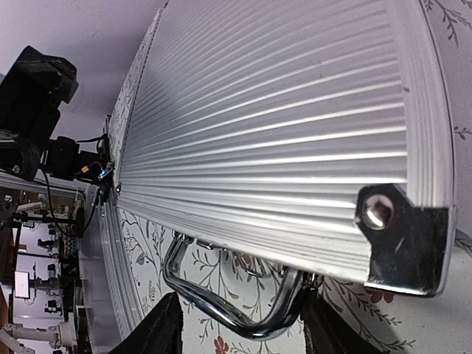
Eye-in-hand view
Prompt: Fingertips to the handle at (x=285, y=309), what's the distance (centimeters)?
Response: around 2.0 cm

